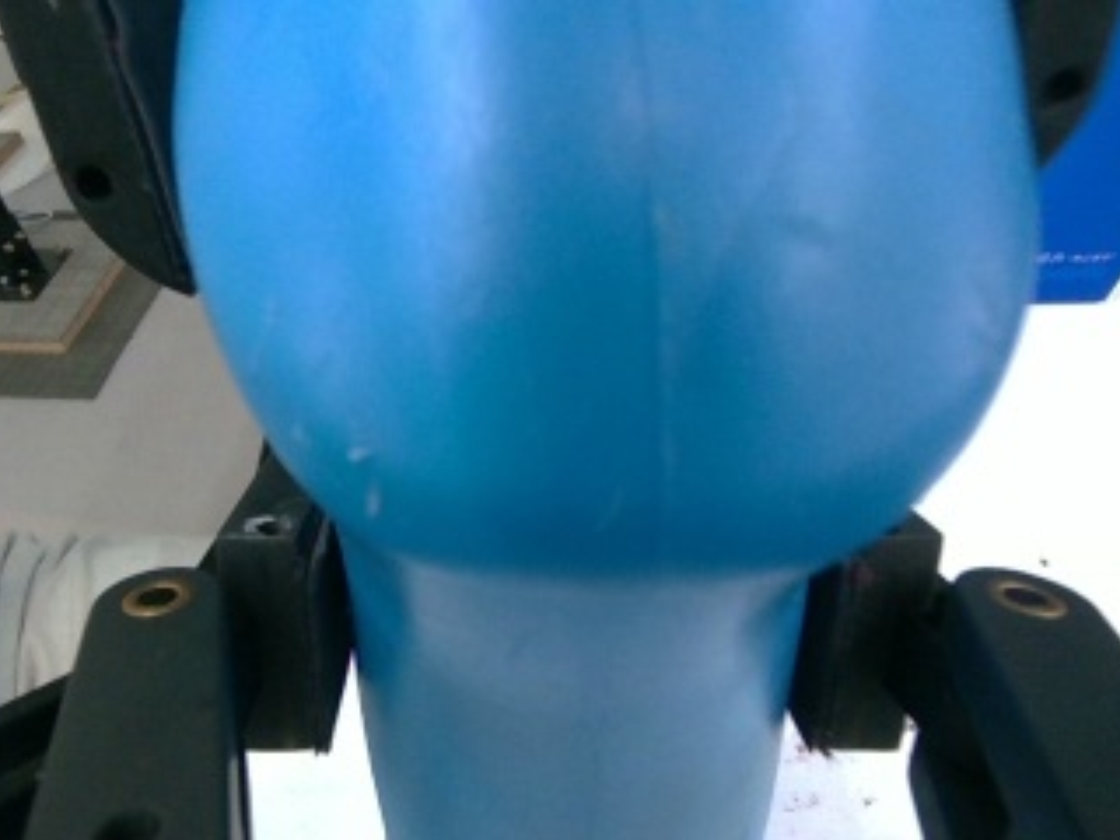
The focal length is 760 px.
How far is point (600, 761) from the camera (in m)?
0.069
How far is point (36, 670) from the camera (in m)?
0.389
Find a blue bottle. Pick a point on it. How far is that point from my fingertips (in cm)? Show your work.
Where the fingertips would meet: pixel (531, 463), depth ~ 11.2 cm
Blue bottle: pixel (607, 299), depth ~ 4.3 cm
Forward = object depth - fingertip depth = 4.3 - 11.2 = -6.9 cm
Right of the fingertips ~ -0.1 cm
Down from the fingertips ~ -1.3 cm
Distance = sqrt(forward**2 + right**2 + down**2) = sqrt((-6.9)**2 + (-0.1)**2 + (-1.3)**2) = 7.0 cm
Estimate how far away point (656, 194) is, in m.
0.042
